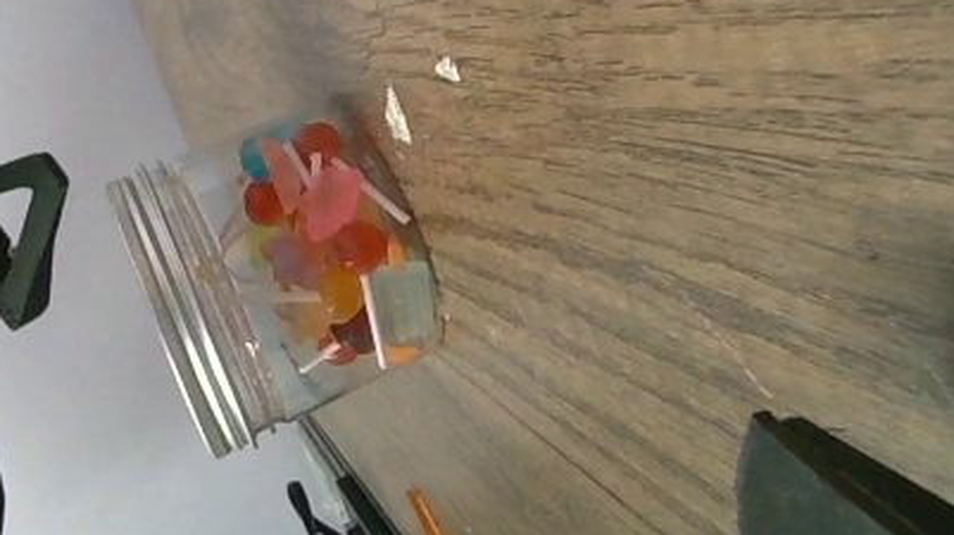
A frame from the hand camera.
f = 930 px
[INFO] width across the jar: 6.9 cm.
